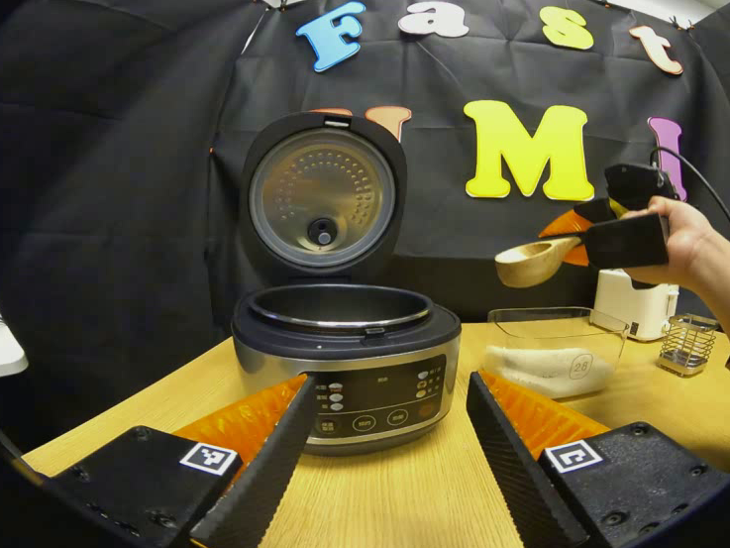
How much distance separates the camera from pixel (219, 39)? Tell me briefly. Maybe 661 mm.
depth of the open pot at (338, 308)
Tell me briefly. Depth: 382 mm.
Which is the closer of the two, the rice cooker at (349, 362) or pixel (331, 286)? Answer in a sentence. The rice cooker at (349, 362) is the nearer one.
